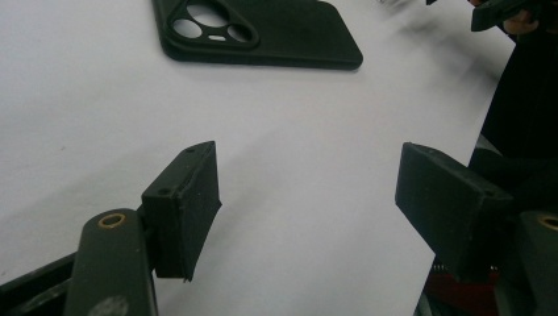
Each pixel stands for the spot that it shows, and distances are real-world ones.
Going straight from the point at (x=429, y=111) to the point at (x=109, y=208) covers 10.6 in.
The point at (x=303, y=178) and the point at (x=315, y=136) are 1.4 in apart.
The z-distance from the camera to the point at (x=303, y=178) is 6.9 in.
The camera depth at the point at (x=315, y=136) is 7.7 in.
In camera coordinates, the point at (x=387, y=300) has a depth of 6.3 in.
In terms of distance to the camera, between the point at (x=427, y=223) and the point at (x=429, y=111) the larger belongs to the point at (x=429, y=111).
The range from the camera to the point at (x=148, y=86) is 6.4 in.
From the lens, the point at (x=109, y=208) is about 5.0 in away.
